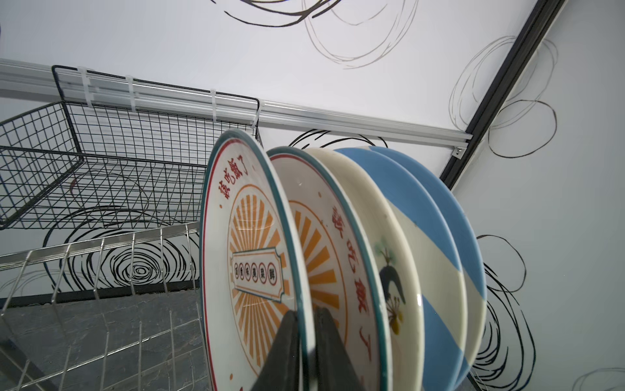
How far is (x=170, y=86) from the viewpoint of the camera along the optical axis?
323 millimetres

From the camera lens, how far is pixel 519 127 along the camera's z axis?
1.540ft

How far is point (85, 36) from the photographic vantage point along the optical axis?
0.971 ft

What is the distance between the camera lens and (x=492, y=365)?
0.502m

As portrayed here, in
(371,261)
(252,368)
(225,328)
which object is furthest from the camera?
(225,328)

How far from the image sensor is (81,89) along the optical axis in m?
0.291

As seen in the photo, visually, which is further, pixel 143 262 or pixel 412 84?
pixel 143 262

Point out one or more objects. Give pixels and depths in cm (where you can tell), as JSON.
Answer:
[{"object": "round orange-sunburst plate", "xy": [250, 237], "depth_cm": 15.9}, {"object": "shiny steel wire dish rack", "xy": [101, 247]}]

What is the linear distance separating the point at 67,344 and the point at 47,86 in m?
0.416

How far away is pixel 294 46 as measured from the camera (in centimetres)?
36.2

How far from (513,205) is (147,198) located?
30.64 inches

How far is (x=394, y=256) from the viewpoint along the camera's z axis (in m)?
0.110

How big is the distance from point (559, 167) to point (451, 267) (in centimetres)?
50.2

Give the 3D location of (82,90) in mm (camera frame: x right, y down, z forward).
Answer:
(-299, -130, 292)

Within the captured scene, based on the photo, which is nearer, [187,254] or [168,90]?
[168,90]

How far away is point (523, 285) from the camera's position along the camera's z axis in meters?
0.454

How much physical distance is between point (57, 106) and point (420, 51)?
587 millimetres

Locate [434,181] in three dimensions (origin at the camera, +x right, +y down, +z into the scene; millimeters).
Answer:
(88, -8, 148)
